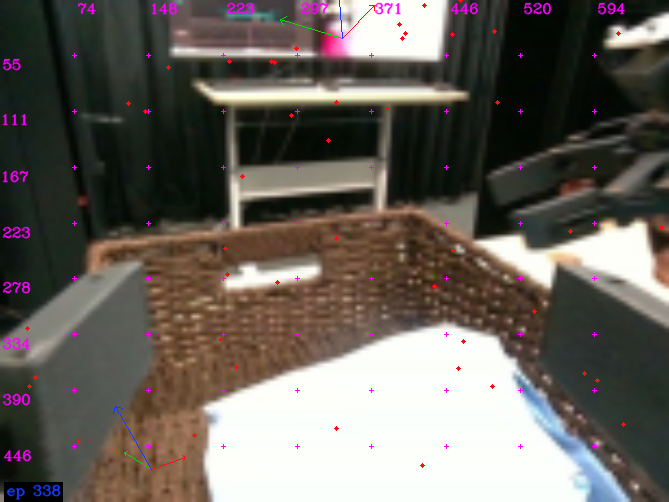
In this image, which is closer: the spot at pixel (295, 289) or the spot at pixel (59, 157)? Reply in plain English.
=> When the spot at pixel (295, 289) and the spot at pixel (59, 157) are compared by distance to the camera, the closer is the spot at pixel (295, 289).
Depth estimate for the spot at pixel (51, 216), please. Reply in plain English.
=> The estimated depth of the spot at pixel (51, 216) from the camera is 133 centimeters.
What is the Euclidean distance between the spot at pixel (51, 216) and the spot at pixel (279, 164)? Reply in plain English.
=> The distance of the spot at pixel (51, 216) from the spot at pixel (279, 164) is about 124 centimeters.
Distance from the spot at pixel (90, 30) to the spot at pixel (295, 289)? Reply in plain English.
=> Taking depth into account, the spot at pixel (295, 289) and the spot at pixel (90, 30) are 199 centimeters apart.
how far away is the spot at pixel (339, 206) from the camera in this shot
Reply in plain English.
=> From the look of it, the spot at pixel (339, 206) is 278 centimeters from the camera.
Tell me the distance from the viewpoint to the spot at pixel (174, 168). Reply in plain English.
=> The camera is separated from the spot at pixel (174, 168) by 223 centimeters.
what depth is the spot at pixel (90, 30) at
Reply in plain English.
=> Looking through the camera, the spot at pixel (90, 30) is about 182 centimeters away.
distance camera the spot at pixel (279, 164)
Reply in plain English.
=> The spot at pixel (279, 164) sits 236 centimeters from the camera.
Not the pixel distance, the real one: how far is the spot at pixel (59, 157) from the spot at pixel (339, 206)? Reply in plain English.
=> Going straight from the spot at pixel (59, 157) to the spot at pixel (339, 206) covers 172 centimeters.
